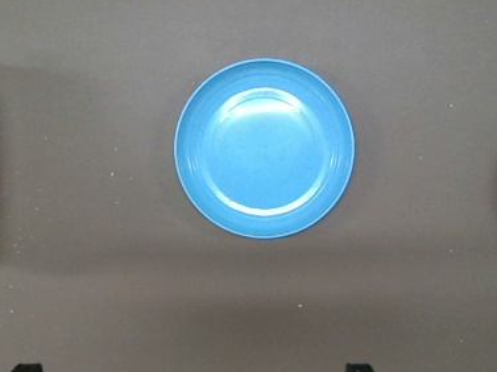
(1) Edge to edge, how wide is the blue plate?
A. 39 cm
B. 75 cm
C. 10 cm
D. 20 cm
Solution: D
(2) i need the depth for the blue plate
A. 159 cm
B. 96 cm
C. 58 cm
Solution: C
